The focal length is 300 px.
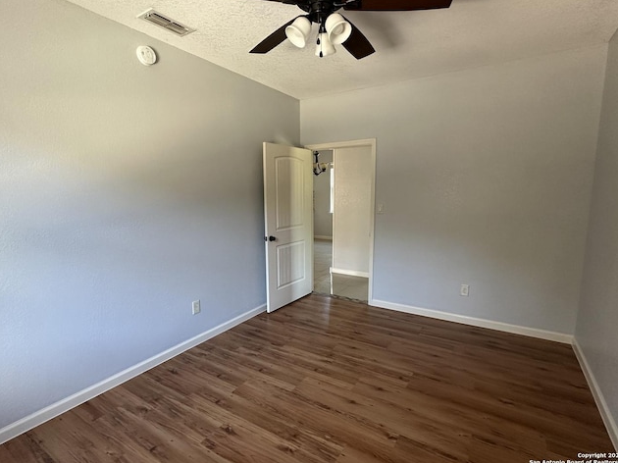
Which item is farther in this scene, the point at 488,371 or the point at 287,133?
the point at 287,133

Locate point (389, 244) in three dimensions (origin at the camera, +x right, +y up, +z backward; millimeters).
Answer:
(962, -156, -3534)

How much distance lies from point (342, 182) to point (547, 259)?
326cm

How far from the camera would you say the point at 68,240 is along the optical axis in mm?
1935

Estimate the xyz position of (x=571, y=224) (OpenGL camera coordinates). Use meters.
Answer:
(2.34, 0.07, -2.64)

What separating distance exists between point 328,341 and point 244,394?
980mm

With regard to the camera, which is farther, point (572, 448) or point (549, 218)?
point (549, 218)

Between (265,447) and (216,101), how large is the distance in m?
2.80

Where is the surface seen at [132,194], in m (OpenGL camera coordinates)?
(-1.33, 0.28, -2.25)

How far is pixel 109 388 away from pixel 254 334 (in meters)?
1.23

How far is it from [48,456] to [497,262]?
3696 millimetres

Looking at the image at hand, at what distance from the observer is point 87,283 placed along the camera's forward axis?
6.71 feet

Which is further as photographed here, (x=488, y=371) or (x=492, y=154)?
(x=492, y=154)

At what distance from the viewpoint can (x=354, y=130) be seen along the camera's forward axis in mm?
3624

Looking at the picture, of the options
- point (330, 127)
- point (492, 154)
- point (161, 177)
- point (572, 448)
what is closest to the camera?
point (572, 448)

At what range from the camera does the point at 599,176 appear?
236cm

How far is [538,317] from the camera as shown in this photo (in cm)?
286

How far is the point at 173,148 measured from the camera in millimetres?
2498

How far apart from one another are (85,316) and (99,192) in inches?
33.6

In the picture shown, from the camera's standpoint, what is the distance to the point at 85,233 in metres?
2.02

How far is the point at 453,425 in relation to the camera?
183 centimetres

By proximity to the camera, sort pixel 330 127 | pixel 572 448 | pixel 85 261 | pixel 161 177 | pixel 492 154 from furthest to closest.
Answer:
1. pixel 330 127
2. pixel 492 154
3. pixel 161 177
4. pixel 85 261
5. pixel 572 448

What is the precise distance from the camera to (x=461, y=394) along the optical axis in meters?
2.10
